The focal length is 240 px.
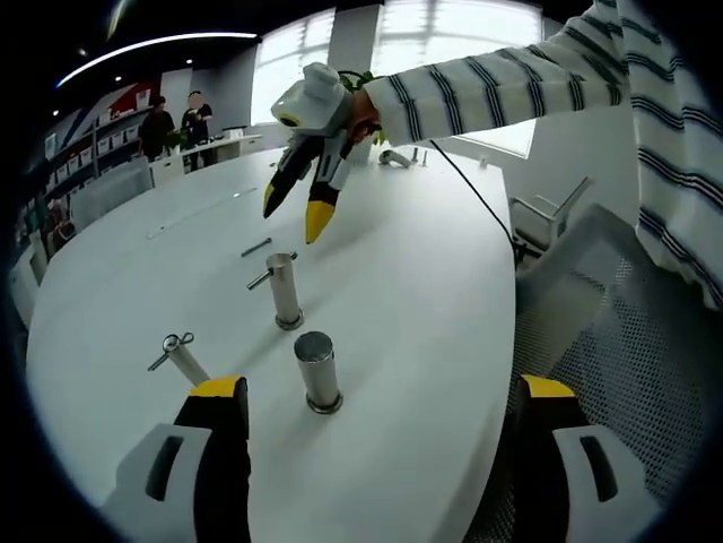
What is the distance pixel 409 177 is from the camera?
2.309ft

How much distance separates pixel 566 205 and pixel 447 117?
1.35 m

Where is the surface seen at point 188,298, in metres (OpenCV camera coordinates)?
(-0.209, 0.023, 0.203)

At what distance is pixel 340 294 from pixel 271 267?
0.09m

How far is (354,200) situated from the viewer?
466 millimetres

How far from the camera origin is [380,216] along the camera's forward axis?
408 mm

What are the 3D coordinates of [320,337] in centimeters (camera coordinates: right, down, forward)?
(-2.9, 3.0, 11.5)

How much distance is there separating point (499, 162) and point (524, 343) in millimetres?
2237

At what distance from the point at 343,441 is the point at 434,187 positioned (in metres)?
0.65

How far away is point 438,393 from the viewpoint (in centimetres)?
16.2

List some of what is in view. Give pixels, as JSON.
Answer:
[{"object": "mesh chair", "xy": [588, 283]}]

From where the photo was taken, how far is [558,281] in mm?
226

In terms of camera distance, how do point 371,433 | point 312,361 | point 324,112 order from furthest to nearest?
point 324,112 → point 371,433 → point 312,361

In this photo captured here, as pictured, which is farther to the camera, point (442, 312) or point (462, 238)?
point (462, 238)

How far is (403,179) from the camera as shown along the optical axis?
2.187 ft

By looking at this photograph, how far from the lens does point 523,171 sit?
1.80m

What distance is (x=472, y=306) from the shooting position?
0.24 metres

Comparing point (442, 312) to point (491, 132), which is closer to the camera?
point (442, 312)
